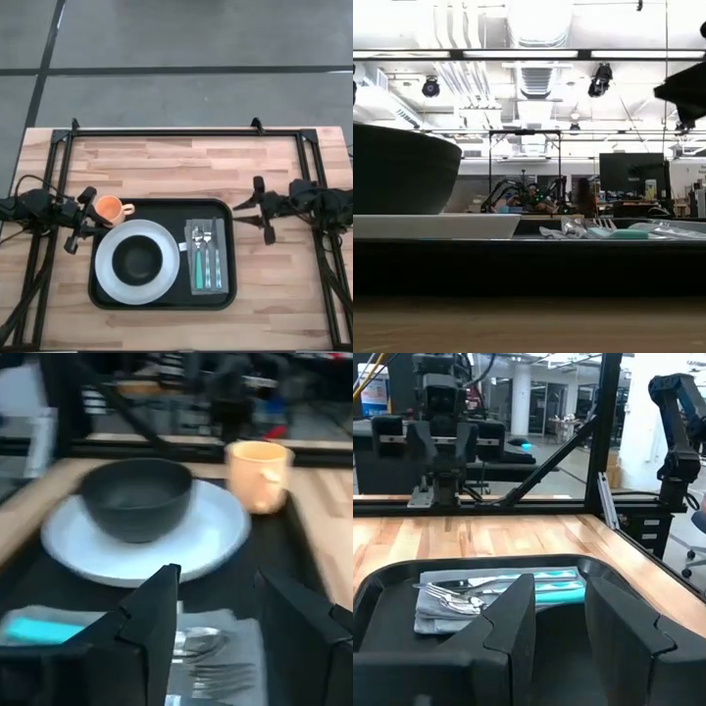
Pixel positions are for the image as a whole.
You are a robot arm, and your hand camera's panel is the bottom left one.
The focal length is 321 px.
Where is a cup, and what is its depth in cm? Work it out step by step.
Location: (258, 473)
Edge pixels: (227, 477), (288, 477)
Size in the image = 288 - 227 = 61 px
True size ~ 8.7 cm
Distance = focal length * true size / size in the image = 321 * 8.7 / 61 = 45.8 cm
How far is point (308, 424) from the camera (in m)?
3.63
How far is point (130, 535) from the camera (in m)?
0.36
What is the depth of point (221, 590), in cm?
34.2
